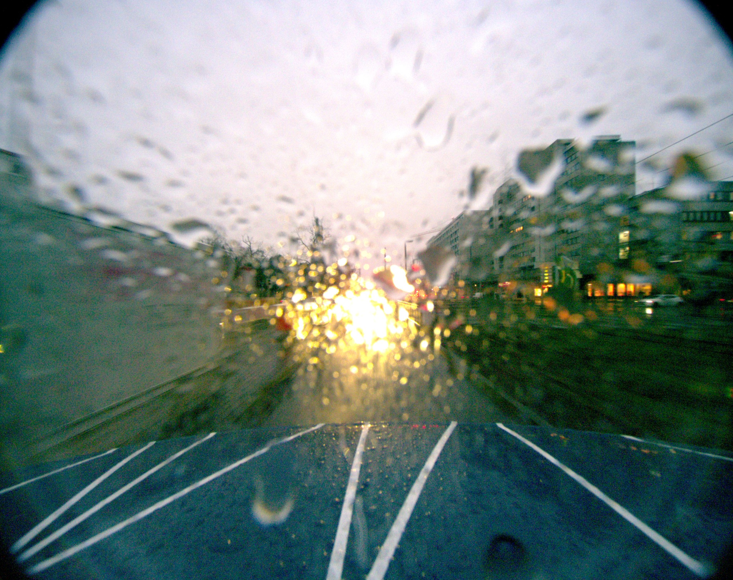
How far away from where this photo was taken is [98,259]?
4291 centimetres

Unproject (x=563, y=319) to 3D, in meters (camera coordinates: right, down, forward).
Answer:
(12.29, 1.67, 16.16)

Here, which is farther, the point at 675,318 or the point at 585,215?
the point at 585,215

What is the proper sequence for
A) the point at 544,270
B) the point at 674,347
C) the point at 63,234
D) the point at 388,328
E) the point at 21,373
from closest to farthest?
1. the point at 21,373
2. the point at 674,347
3. the point at 388,328
4. the point at 63,234
5. the point at 544,270

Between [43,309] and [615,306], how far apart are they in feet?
108

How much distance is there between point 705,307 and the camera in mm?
15019

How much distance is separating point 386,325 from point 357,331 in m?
2.69

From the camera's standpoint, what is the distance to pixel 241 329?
5359mm

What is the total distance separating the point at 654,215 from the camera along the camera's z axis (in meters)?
49.7

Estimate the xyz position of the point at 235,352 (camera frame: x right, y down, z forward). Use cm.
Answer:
(-268, 120, 522)

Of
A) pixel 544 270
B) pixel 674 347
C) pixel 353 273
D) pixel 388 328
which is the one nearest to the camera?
pixel 674 347

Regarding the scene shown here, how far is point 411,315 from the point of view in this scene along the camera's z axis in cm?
1323

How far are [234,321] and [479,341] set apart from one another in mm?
7277

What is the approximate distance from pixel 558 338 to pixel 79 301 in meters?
18.3

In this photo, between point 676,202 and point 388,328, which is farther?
point 676,202

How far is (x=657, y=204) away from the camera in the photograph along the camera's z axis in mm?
49068

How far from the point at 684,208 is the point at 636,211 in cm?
756

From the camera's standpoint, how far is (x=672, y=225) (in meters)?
46.7

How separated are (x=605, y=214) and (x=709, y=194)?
1382cm

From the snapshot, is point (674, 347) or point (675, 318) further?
point (675, 318)

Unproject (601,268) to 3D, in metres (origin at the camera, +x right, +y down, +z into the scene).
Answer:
(41.76, -4.34, 46.11)

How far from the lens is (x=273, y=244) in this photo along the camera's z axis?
5746mm

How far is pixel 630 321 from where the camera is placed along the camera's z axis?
47.2 ft
